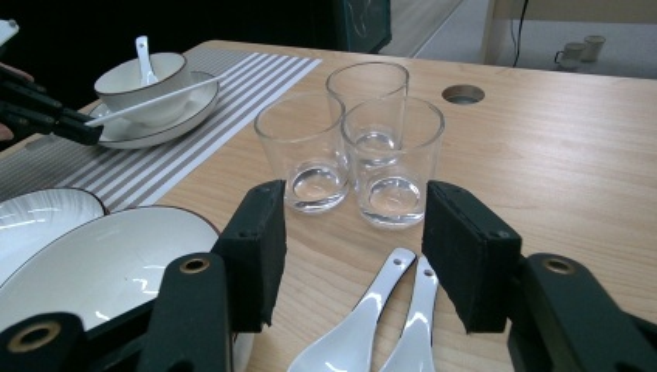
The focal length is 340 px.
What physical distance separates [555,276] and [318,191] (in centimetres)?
22.9

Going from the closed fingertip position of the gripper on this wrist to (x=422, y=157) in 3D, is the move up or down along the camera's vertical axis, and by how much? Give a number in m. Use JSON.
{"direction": "up", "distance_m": 0.028}

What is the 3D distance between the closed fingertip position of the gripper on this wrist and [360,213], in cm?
18.3

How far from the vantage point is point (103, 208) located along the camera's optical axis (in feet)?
0.935

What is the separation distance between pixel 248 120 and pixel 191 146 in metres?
0.079

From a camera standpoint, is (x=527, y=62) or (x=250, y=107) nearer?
(x=250, y=107)

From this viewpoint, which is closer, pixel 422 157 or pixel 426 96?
pixel 422 157

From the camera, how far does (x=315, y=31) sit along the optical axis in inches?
57.91

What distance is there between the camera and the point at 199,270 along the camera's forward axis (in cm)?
6.7

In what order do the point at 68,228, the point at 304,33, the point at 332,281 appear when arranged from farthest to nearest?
1. the point at 304,33
2. the point at 68,228
3. the point at 332,281

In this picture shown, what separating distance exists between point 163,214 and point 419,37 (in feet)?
7.713

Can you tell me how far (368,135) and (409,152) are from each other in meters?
0.069

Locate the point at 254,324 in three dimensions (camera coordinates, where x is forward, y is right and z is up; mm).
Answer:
(77, -17, -32)

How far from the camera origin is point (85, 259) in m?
0.189

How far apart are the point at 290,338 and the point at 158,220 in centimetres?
11.3

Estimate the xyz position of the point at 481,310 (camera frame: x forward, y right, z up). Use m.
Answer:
(0.075, 0.035, -0.028)

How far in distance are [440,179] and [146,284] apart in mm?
250

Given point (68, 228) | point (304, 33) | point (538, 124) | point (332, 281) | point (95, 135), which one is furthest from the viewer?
point (304, 33)

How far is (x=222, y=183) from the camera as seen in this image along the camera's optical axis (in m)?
0.352

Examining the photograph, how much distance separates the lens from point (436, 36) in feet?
7.136

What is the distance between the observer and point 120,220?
7.68 inches

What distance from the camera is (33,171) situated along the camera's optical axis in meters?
0.426

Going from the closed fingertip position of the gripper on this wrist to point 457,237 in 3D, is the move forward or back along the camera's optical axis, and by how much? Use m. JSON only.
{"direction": "back", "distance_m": 0.032}

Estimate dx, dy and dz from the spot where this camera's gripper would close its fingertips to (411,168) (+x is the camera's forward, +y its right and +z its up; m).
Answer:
(0.115, 0.048, 0.021)

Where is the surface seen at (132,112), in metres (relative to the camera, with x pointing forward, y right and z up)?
(0.394, -0.228, 0.088)

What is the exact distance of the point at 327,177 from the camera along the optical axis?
0.278 meters

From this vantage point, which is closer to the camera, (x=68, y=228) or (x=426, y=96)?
(x=68, y=228)
